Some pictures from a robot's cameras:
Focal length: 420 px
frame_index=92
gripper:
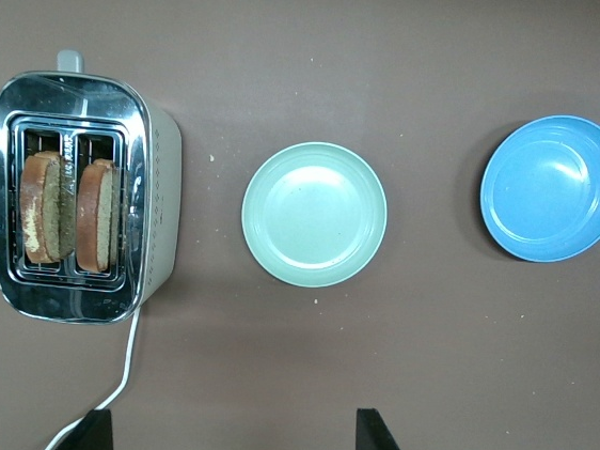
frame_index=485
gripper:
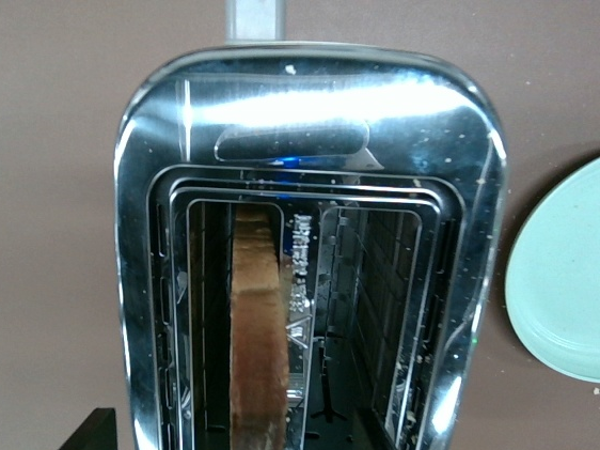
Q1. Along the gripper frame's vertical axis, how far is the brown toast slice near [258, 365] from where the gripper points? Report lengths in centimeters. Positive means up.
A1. 3.2

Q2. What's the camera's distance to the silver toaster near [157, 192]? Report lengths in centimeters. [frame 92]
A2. 44.0

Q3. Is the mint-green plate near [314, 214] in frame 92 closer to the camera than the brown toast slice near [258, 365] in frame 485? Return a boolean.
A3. False

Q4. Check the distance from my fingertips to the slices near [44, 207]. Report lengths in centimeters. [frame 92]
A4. 29.7

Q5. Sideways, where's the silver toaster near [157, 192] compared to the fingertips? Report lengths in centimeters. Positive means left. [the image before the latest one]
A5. 10.1

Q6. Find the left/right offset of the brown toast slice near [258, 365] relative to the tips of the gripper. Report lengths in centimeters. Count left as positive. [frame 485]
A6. -0.9

